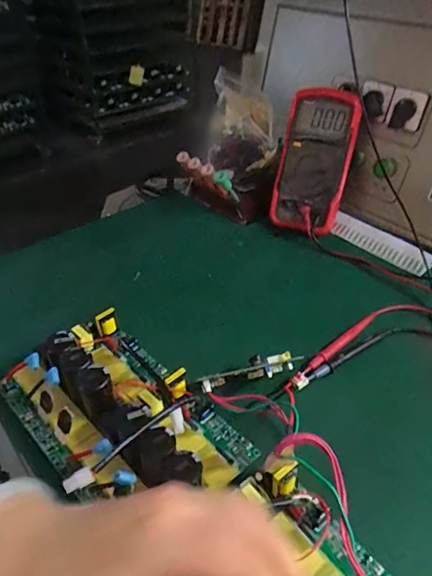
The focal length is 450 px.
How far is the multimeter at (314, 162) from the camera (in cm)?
63.6
